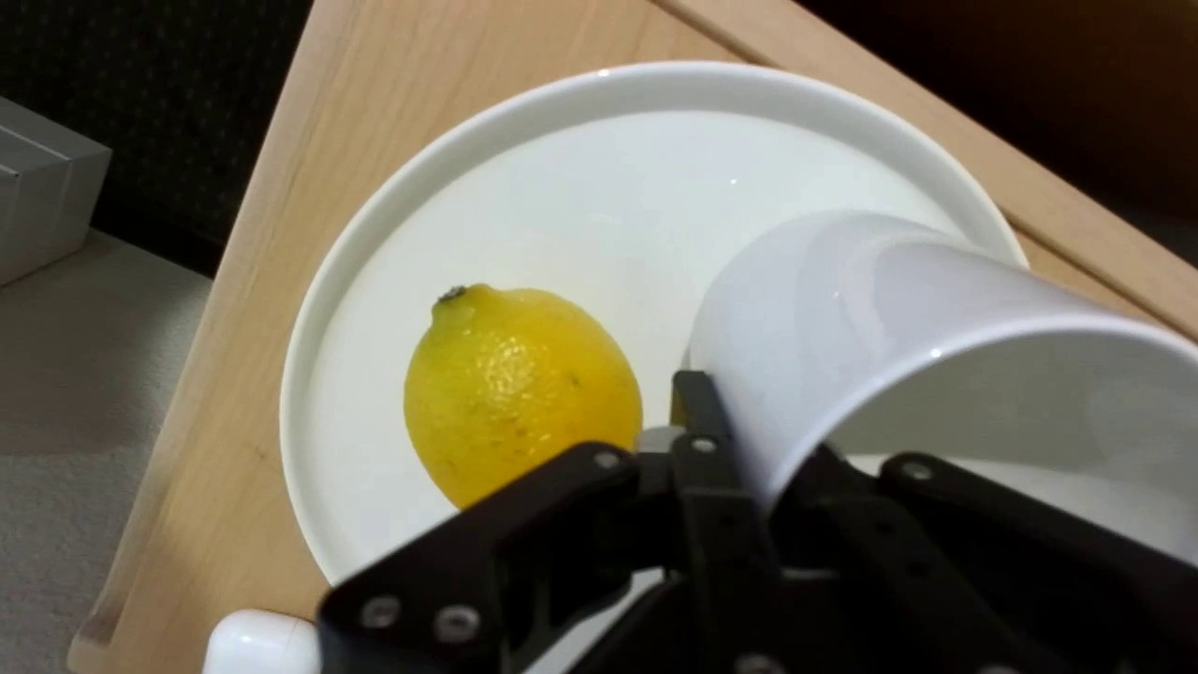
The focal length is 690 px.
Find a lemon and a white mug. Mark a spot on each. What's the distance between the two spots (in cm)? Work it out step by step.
Lemon: at (521, 389), depth ≈ 17.6 cm
White mug: at (883, 344), depth ≈ 12.6 cm
Offset across the image ≈ 7.3 cm
Depth offset = 17.6 − 12.6 = 5.0 cm
Straight-line distance = √(offset across the image² + depth offset²) = √(7.3² + 5.0²) = 8.8 cm
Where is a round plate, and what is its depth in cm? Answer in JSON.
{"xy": [592, 195], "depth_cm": 20.9}
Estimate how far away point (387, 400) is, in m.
0.237
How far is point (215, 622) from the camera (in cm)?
28.4
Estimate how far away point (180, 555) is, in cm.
27.1
